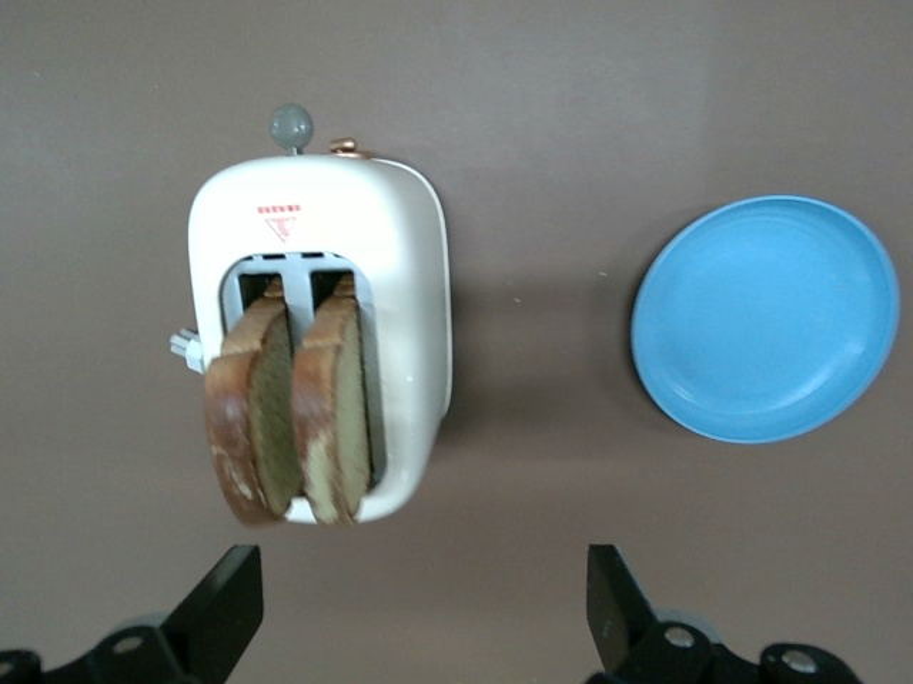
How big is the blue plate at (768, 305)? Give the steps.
True size ~ 19.8 cm
Edge pixels: (669, 415), (861, 223)
Size in pixels = sqrt((861 - 669)**2 + (415 - 223)**2) = 272 px
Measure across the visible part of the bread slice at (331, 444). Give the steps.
True size ~ 11.2 cm
Edge pixels: (320, 305), (338, 523)
Size in pixels = sqrt((338 - 320)**2 + (523 - 305)**2) = 219 px
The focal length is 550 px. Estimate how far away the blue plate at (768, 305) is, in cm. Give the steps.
Distance from the camera = focal length * true size / size in pixels = 550 * 19.8 / 272 = 40.0 cm
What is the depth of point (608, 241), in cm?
44.2
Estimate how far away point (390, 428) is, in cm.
32.4
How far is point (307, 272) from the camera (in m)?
0.31
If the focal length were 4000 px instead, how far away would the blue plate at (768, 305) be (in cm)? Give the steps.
Distance from the camera = focal length * true size / size in pixels = 4000 * 19.8 / 272 = 291.2 cm
